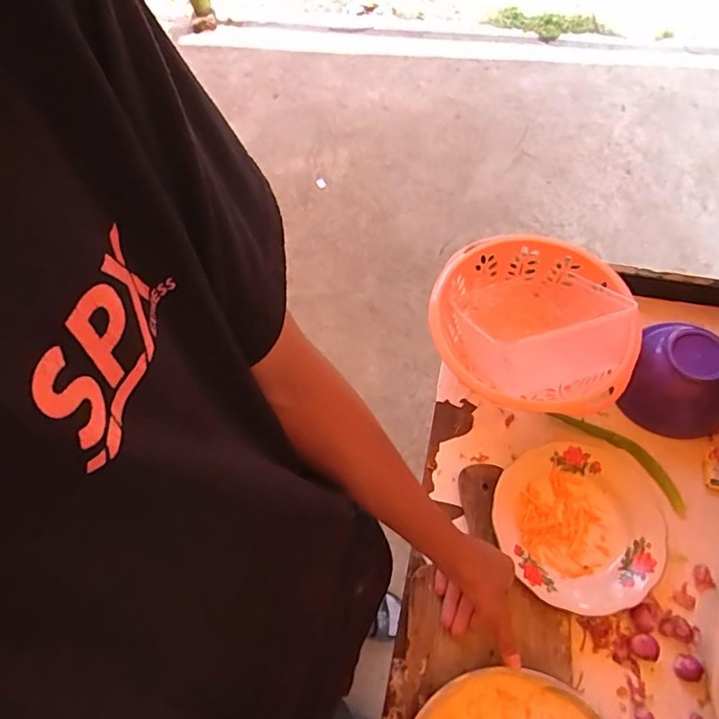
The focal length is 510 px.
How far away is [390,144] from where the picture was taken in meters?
1.873

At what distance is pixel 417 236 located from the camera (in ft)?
5.543

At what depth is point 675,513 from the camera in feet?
1.932

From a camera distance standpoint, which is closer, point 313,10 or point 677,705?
point 677,705

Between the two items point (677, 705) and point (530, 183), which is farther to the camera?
point (530, 183)

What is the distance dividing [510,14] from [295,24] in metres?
0.975

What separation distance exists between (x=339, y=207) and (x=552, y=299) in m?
1.191

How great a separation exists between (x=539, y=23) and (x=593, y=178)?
32.77 inches

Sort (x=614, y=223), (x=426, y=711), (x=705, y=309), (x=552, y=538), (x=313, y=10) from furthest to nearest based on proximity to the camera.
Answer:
(x=313, y=10), (x=614, y=223), (x=705, y=309), (x=552, y=538), (x=426, y=711)

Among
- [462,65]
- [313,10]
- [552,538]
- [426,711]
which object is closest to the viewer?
[426,711]

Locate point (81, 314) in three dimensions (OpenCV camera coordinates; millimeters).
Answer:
(-91, -15, 167)

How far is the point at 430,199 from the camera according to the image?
1.761 meters

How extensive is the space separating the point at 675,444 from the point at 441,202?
4.201ft

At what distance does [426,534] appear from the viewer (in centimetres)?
43.0

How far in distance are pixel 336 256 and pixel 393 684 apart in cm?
138.9

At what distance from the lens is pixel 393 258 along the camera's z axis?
1666 millimetres

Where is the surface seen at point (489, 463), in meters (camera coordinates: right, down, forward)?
(0.162, 0.130, 0.636)

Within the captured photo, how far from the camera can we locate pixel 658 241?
1.628 m

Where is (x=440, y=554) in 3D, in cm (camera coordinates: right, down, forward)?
(7.0, 17.0, 44.4)

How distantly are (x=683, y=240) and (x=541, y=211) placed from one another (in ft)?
1.428

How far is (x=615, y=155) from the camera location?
1.788 meters

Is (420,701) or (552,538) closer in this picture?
(420,701)

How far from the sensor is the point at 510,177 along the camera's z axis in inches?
71.68
